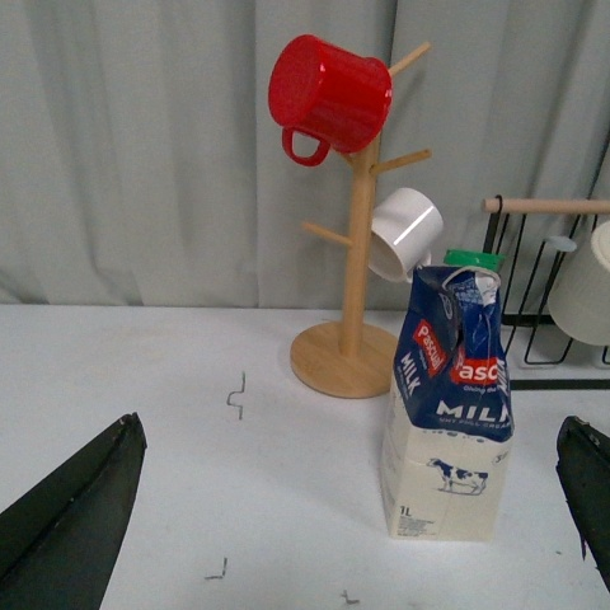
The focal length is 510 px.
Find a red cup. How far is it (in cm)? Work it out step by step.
Pixel: (329, 94)
Edge pixels: (269, 86), (381, 127)
Apparent size = √((381 − 269)² + (127 − 86)²) = 119 px
True size ≈ 8.9 cm
Depth = focal length × true size ÷ apparent size = 510 × 8.9 ÷ 119 = 38.1 cm
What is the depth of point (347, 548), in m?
0.353
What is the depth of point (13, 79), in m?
0.464
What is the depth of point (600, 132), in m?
0.518
